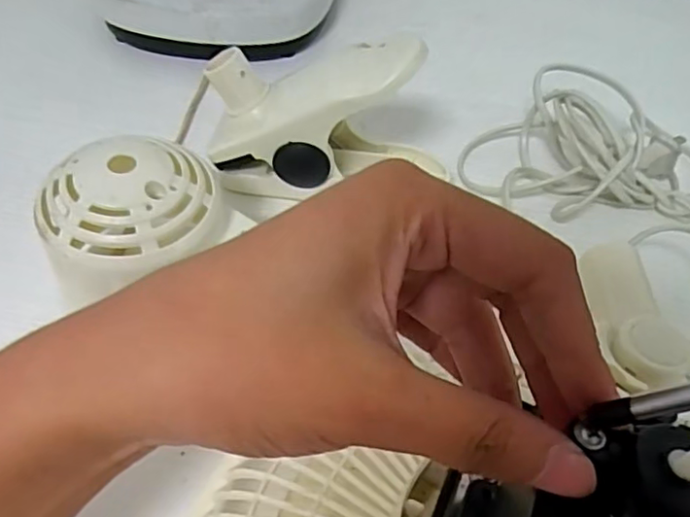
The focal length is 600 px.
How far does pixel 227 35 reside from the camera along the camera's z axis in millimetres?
435

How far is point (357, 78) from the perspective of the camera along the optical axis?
1.020 ft

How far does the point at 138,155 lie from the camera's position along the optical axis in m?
0.268

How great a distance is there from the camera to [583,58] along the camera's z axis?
50.4 cm

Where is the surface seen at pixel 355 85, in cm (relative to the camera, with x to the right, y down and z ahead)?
(0.5, -8.9, 30.8)

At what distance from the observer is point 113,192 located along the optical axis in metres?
0.257

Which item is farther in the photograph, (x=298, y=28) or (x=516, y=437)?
(x=298, y=28)

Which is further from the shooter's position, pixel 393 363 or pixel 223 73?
pixel 223 73

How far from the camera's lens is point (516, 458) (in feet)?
0.426

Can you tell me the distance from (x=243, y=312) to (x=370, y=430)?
0.036 m

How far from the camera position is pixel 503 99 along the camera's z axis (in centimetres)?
45.9

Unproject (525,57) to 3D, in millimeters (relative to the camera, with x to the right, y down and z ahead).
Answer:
(149, -166, 494)

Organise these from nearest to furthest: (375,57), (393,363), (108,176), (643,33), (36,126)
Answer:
(393,363) → (108,176) → (375,57) → (36,126) → (643,33)

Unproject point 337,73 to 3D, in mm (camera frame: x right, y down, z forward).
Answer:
(-4, -100, 322)

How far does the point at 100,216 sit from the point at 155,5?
235mm

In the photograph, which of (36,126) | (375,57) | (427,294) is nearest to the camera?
(427,294)

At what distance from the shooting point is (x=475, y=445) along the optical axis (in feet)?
0.421

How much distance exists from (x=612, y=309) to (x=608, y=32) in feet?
1.194

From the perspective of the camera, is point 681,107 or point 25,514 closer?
point 25,514

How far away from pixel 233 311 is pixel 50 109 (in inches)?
14.75

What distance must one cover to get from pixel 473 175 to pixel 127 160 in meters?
0.228

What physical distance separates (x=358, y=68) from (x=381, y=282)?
0.211 m

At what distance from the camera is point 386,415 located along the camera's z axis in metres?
0.123
